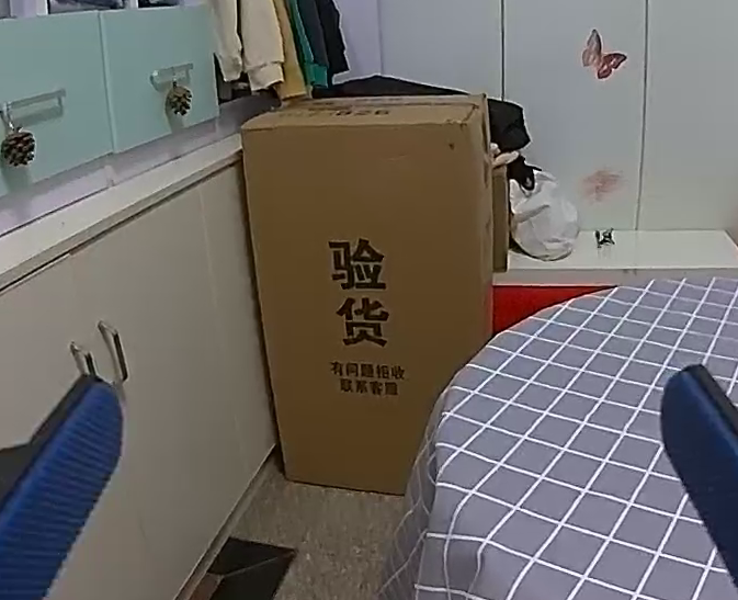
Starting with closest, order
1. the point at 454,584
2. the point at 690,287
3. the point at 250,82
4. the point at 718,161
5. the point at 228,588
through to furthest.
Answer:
the point at 454,584 < the point at 690,287 < the point at 228,588 < the point at 250,82 < the point at 718,161

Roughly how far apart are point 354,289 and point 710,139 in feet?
3.624

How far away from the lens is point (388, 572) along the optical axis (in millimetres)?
689

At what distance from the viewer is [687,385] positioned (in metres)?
0.104

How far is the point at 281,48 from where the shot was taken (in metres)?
1.343

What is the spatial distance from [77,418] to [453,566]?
1.184 ft

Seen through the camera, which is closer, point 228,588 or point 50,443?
point 50,443

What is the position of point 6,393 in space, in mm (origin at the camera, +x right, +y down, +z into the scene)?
(-427, 125, 716)

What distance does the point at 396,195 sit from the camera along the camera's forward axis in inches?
46.88

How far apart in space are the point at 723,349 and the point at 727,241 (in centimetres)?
125.6

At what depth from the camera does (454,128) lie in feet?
3.661

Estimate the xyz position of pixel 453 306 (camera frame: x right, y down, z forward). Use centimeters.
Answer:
(15.8, 1.4, 126.3)

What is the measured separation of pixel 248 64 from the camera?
1.319m

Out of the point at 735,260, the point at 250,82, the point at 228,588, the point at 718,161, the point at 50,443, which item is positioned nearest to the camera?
the point at 50,443

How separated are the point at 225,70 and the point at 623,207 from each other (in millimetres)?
1145

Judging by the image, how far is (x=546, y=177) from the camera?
172.5 cm

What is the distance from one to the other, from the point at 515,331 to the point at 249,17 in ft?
3.149

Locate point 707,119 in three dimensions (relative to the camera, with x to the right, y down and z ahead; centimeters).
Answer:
(92.8, -46.7, 162.9)

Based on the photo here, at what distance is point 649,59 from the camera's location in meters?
1.607

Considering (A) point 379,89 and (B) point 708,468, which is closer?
(B) point 708,468

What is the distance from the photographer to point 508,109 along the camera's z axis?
1.640 metres

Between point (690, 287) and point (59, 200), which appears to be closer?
point (690, 287)

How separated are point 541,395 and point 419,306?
0.732 m
